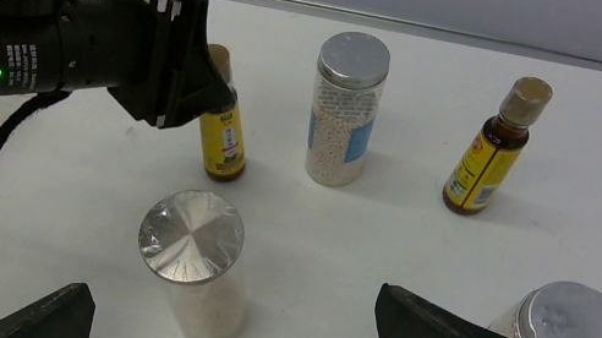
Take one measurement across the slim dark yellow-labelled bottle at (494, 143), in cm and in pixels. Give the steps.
Real size ~ 3.5 cm
Opposite edges: (479, 134), (516, 157)
Apparent size = sqrt((516 - 479)**2 + (157 - 134)**2) = 44 px
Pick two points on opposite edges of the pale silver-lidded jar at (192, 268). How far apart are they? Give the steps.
Real size ~ 5.8 cm
Opposite edges: (151, 269), (242, 268)
Apparent size = sqrt((242 - 151)**2 + (269 - 268)**2) = 91 px
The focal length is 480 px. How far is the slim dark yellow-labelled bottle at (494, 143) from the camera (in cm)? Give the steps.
Distance = focal length * real size / apparent size = 480 * 3.5 / 44 = 38.2 cm
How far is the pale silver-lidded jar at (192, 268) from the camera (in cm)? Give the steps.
Distance = focal length * real size / apparent size = 480 * 5.8 / 91 = 30.6 cm
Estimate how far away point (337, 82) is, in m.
0.385
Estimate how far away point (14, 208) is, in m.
0.510
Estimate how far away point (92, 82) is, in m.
0.310
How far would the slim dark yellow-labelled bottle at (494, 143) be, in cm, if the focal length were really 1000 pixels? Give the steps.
Distance = focal length * real size / apparent size = 1000 * 3.5 / 44 = 79.5 cm
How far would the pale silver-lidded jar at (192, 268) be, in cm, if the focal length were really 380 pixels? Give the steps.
Distance = focal length * real size / apparent size = 380 * 5.8 / 91 = 24.2 cm
